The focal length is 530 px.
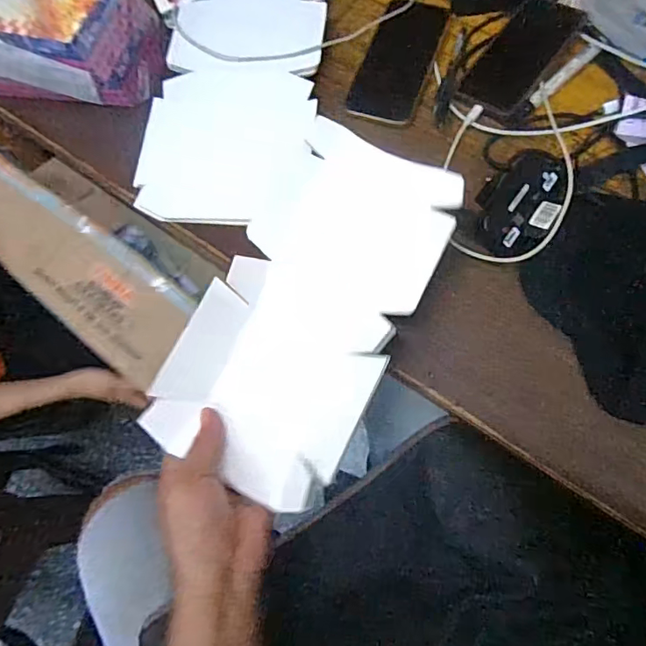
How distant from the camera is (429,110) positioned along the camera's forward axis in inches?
21.77

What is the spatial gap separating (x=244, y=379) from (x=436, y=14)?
1.539 ft

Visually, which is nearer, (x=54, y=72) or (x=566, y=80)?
(x=566, y=80)

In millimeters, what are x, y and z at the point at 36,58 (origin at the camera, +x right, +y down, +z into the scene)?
(-287, -274, 569)

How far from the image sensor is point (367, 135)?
0.554 m

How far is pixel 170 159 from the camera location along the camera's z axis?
1.879 ft

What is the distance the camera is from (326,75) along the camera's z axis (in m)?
0.583

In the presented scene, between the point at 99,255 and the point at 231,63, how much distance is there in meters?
0.371

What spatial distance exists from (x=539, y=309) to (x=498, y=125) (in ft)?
0.708

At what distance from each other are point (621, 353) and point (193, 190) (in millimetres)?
451

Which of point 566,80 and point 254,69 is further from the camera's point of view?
point 254,69

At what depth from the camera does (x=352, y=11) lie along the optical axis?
61.5 centimetres

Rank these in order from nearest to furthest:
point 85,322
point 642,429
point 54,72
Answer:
point 642,429 < point 54,72 < point 85,322

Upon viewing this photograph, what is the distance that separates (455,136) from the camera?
53.9 cm

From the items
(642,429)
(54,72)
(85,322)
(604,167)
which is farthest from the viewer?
(85,322)

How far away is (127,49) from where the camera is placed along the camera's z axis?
0.596m

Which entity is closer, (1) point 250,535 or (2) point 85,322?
(1) point 250,535

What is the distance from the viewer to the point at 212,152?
55.7 centimetres

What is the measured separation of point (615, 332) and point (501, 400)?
4.76 inches

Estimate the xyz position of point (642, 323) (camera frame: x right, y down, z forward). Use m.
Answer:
(0.288, 0.001, 0.433)

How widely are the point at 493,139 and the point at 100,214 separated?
691 mm

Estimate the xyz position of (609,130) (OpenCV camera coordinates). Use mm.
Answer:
(304, -204, 500)

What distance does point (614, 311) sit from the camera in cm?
44.5
